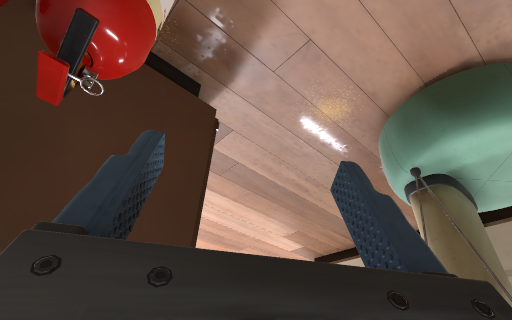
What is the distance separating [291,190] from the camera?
1.37 metres

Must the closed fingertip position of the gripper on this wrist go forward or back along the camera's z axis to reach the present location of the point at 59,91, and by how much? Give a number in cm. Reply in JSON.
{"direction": "forward", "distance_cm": 14.8}

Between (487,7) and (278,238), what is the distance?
4.959 ft

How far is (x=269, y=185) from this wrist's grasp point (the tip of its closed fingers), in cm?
119.9

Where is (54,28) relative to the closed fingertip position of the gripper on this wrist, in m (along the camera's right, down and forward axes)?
(-0.248, -0.165, 0.203)

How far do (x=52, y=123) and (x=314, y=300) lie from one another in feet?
2.02

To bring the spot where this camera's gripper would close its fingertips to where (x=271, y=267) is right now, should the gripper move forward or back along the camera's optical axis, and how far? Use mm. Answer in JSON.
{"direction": "back", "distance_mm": 89}

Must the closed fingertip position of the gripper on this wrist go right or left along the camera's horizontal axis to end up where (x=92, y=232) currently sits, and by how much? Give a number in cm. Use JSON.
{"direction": "left", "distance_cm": 4.3}

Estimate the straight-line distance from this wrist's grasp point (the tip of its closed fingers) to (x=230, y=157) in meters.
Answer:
1.04

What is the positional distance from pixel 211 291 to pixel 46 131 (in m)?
0.59

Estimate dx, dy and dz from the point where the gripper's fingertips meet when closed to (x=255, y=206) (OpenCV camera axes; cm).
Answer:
(-0.1, 24.5, 136.4)

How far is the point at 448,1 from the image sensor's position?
0.67m

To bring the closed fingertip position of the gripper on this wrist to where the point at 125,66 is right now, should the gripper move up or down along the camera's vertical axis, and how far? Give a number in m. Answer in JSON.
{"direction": "up", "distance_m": 0.134}

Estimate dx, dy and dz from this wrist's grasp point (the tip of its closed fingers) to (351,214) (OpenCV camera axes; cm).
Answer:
(4.6, 2.4, -2.1)

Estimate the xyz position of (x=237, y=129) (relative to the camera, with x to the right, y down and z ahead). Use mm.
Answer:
(-68, -112, 1050)

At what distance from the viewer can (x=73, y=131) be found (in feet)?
1.80

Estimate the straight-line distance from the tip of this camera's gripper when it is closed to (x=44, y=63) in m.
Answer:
0.23

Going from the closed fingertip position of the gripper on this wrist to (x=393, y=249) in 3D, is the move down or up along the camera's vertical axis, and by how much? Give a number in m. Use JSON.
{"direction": "down", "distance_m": 0.029}

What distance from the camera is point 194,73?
0.86 m

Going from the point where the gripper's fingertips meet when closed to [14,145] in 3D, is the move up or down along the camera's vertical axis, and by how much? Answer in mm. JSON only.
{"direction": "up", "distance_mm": 25}
